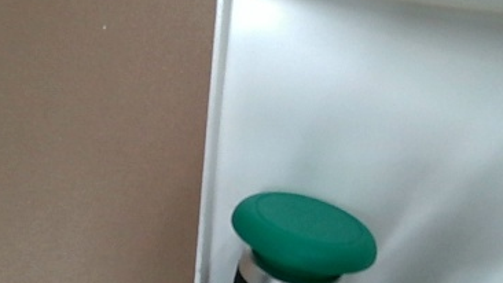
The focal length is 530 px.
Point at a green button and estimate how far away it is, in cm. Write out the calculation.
Location: (304, 239)
Endpoints: (232, 220), (372, 260)
Apparent size = sqrt((372 - 232)**2 + (260 - 220)**2) = 146 px
True size ~ 3.8 cm
Distance = focal length * true size / apparent size = 530 * 3.8 / 146 = 13.8 cm
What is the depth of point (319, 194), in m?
0.16
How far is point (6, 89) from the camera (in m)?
0.24
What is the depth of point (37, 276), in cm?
26.2
